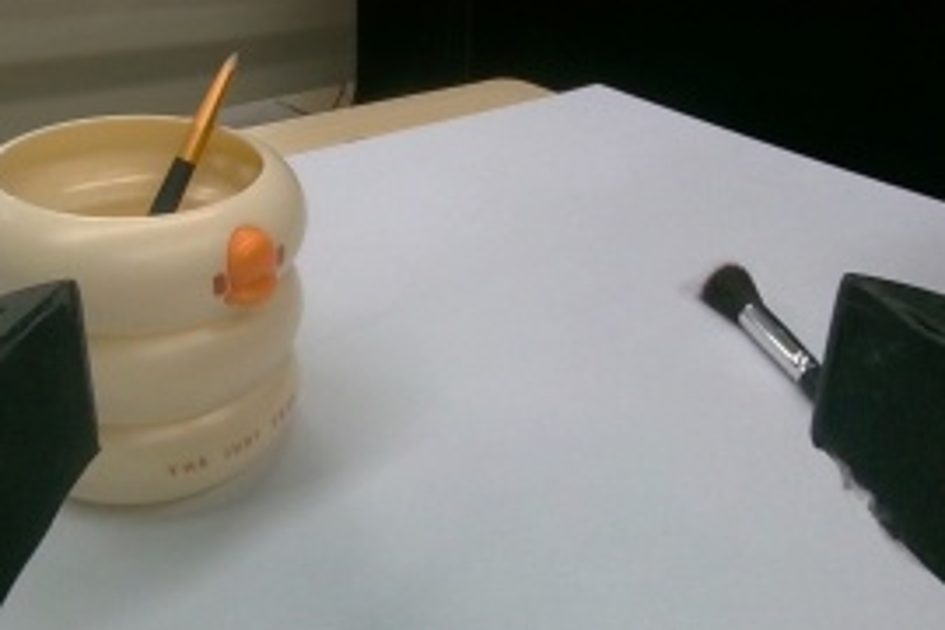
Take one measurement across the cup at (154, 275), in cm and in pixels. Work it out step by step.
True size: about 12.8 cm
Edges: (78, 119), (248, 468)
Apparent size = sqrt((248 - 78)^2 + (468 - 119)^2) = 388 px
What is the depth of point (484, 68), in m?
1.512
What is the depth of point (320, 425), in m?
0.278
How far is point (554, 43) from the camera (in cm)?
131.6
